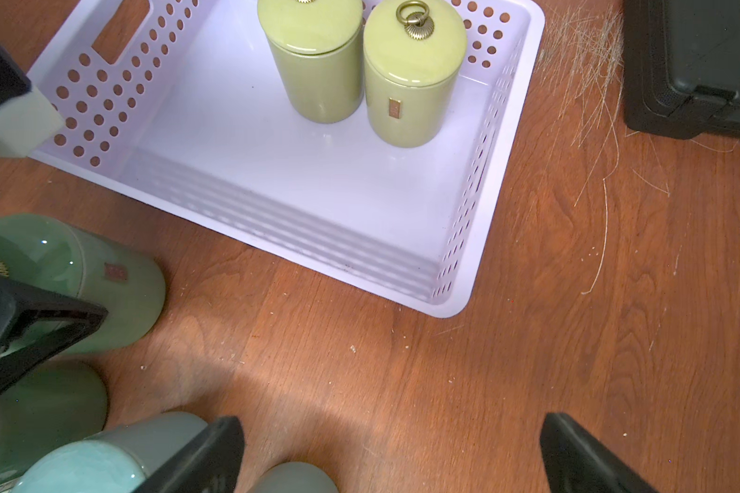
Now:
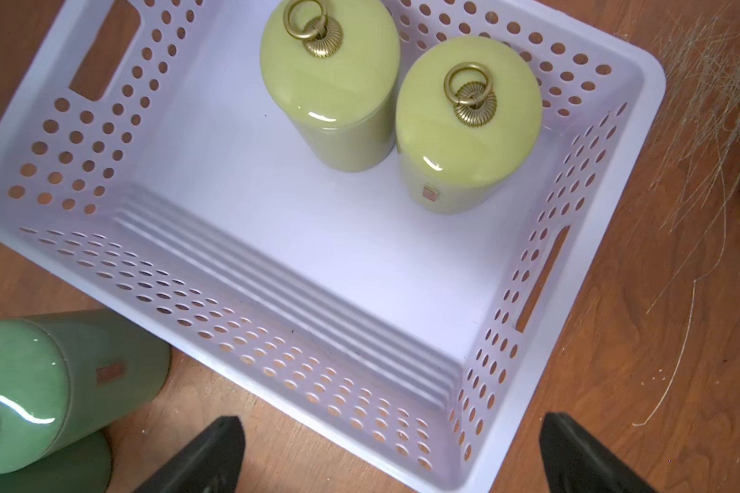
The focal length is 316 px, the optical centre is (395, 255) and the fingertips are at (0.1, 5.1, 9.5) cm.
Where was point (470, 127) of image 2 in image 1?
[417, 40]
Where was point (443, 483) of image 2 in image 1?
[432, 302]
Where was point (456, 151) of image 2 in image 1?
[409, 59]
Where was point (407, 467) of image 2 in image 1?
[400, 292]
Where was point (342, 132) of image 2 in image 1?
[323, 63]
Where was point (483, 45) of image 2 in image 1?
out of view
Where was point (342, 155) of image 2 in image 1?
[322, 93]
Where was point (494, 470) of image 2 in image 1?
[469, 283]
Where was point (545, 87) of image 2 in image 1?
[469, 43]
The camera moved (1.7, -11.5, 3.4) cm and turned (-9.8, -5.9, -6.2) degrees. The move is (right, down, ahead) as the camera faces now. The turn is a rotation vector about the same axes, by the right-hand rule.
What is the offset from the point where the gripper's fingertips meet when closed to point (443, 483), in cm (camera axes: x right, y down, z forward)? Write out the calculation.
Match in image 1: (432, 302)
Lens distortion: small
With the camera's turn undone = (432, 302) rotated by (9.8, 5.9, 6.2) degrees = (462, 253)
Disparity in y = 253 - 483 = -230 px
Pixels from centre = 253 - 255 = -2 px
Depth = (focal length * move down - pixels from centre * move ahead) / disparity = (316 * (-11.5) - (-2) * 3.4) / (-230) = (-3634 - (-6.8)) / (-230) = -3627.2 / (-230) = 15.8 cm
Right of the camera: about 2.4 cm
Down from the camera: about 10.7 cm
Offset = (right, down, depth) - fingertips = (2.4, 10.7, 15.8) - (0.1, 5.1, 9.5) = (2.3, 5.6, 6.3) cm
Would the fingertips close on that exact spot? no
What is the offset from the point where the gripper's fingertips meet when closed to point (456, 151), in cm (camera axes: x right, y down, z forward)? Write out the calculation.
Match in image 1: (409, 59)
Lens distortion: small, but non-square pixels can throw off triangulation
Estimated depth: about 16.4 cm
Right of the camera: about 3.2 cm
Down from the camera: about -5.1 cm
Offset = (right, down, depth) - fingertips = (3.2, -5.1, 16.4) - (0.1, 5.1, 9.5) = (3.1, -10.2, 6.9) cm
Would the fingertips close on that exact spot? no
